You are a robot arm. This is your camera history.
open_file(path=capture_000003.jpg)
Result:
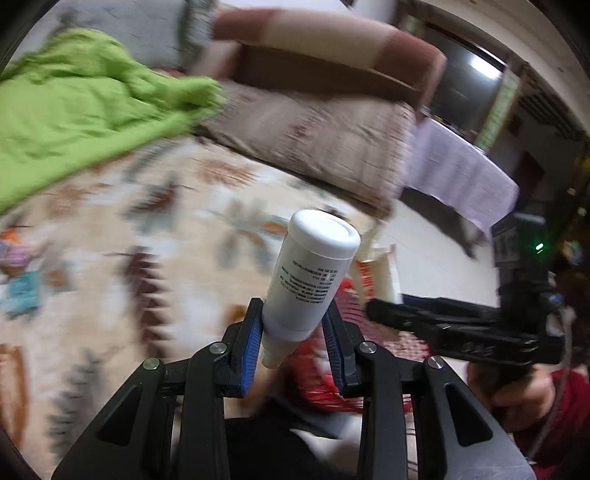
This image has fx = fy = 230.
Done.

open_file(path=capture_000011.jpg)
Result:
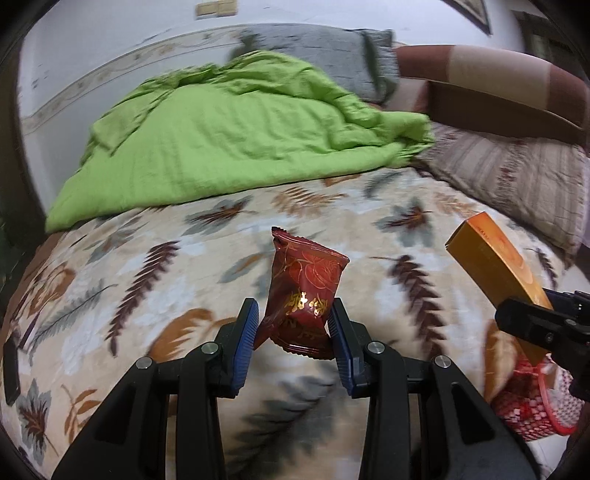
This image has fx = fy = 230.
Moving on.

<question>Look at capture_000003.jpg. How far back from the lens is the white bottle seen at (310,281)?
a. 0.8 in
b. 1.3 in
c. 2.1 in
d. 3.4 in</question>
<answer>d</answer>
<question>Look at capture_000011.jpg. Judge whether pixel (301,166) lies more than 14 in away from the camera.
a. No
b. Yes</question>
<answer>b</answer>
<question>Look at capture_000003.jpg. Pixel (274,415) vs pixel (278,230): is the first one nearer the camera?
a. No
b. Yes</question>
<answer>b</answer>
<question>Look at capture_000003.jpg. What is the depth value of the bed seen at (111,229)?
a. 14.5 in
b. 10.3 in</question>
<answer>b</answer>
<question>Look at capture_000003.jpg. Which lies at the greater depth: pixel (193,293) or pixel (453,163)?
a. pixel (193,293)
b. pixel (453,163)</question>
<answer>b</answer>
